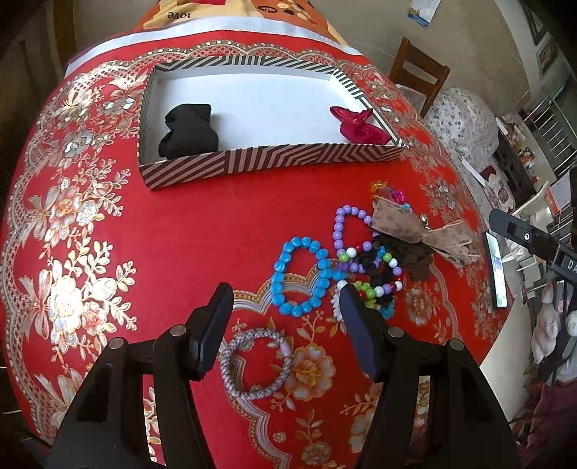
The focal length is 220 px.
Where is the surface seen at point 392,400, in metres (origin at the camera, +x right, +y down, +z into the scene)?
(0.030, 0.046, 0.045)

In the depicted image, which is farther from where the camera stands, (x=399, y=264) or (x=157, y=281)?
(x=399, y=264)

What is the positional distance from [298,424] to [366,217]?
0.707 feet

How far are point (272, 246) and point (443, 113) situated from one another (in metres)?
1.479

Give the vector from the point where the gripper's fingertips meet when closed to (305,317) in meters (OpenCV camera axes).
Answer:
(0.017, 0.033, 0.048)

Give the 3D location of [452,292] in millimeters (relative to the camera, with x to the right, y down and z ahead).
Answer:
(232, 76, 238)

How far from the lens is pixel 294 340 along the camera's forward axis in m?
0.169

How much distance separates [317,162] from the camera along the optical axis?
0.805 feet

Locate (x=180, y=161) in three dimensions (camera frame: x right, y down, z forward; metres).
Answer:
(-0.088, -0.063, 0.164)

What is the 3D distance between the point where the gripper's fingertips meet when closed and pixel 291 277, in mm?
59

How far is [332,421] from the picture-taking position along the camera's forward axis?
0.474ft

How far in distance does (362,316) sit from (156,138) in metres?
0.256

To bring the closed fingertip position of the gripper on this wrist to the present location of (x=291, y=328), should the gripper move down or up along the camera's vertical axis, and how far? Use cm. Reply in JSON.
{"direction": "down", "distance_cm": 4.0}

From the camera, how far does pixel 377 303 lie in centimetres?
18.5

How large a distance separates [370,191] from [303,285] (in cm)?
15.0

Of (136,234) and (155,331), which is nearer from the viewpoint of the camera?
(155,331)

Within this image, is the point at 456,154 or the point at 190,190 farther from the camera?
the point at 456,154

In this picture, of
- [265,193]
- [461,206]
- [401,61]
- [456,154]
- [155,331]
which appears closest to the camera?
[155,331]

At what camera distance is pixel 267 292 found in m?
0.178

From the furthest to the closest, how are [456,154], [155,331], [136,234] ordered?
[456,154] → [136,234] → [155,331]

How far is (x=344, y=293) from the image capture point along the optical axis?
0.362 ft

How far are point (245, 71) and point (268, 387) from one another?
42.4cm

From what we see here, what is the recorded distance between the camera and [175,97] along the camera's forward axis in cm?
23.9

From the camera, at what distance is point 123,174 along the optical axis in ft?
0.593

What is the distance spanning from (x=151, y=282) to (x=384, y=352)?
6.65 inches

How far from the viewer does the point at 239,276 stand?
0.583 feet

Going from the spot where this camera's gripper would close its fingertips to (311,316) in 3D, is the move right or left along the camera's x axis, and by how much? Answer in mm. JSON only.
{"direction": "right", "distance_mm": 22}
